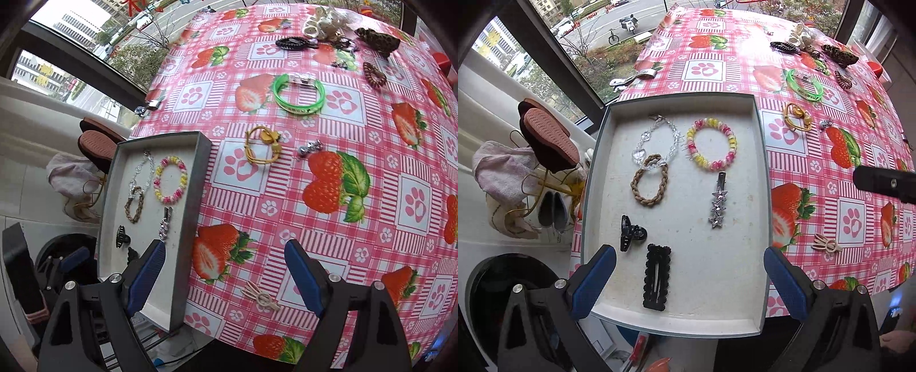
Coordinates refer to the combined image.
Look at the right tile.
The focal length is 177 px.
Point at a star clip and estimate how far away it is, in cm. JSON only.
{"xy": [718, 203], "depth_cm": 20.1}
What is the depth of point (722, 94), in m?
0.206
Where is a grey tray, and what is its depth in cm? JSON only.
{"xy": [762, 172], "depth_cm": 19.4}
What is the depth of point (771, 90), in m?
0.239
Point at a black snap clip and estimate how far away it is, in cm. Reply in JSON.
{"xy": [657, 277], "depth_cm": 19.0}
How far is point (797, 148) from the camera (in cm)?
21.3
